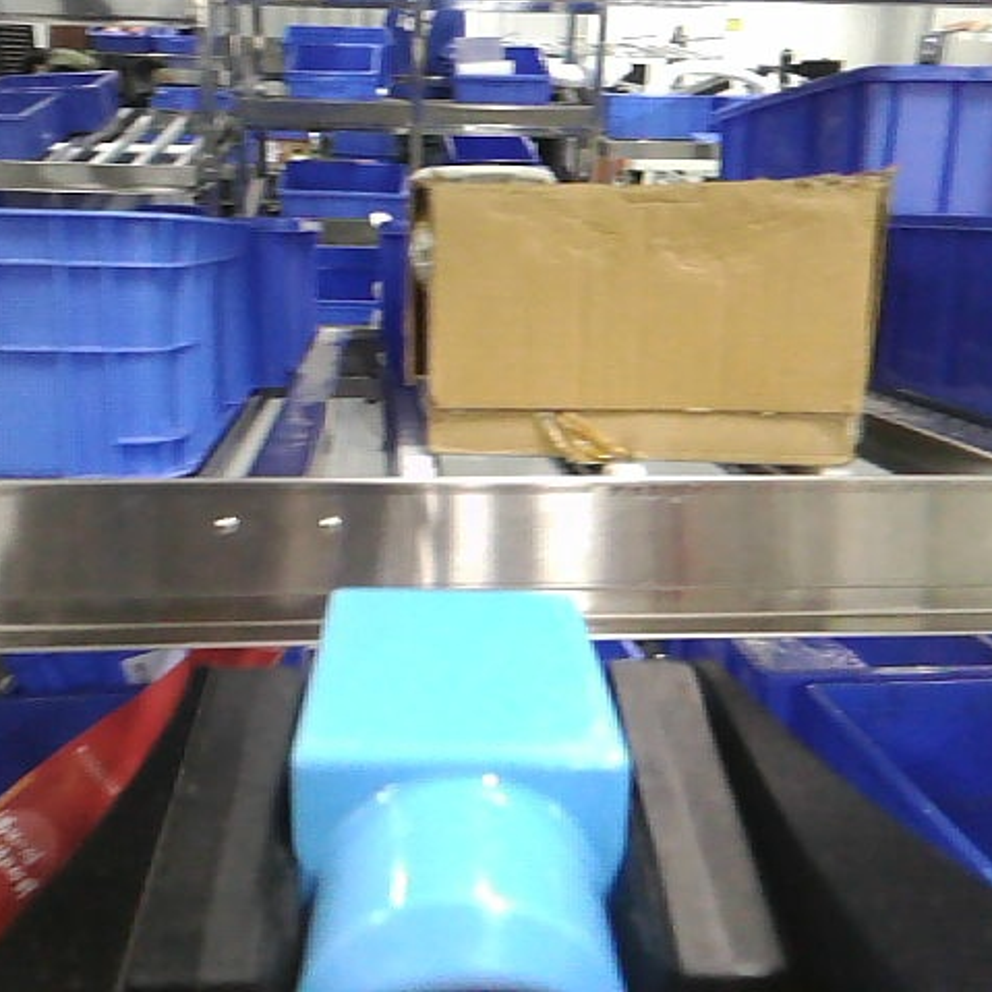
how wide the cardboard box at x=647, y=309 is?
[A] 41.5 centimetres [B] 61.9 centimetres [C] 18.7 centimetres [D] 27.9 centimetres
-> [C] 18.7 centimetres
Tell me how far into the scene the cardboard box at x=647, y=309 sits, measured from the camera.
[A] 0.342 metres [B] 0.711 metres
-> [B] 0.711 metres
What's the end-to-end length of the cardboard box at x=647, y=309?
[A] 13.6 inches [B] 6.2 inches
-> [A] 13.6 inches
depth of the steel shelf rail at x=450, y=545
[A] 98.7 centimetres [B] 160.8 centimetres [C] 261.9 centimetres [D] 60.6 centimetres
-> [D] 60.6 centimetres
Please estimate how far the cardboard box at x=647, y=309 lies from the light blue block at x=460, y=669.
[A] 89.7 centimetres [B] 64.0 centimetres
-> [B] 64.0 centimetres
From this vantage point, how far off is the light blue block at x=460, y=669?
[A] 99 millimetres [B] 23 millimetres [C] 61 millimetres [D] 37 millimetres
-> [A] 99 millimetres
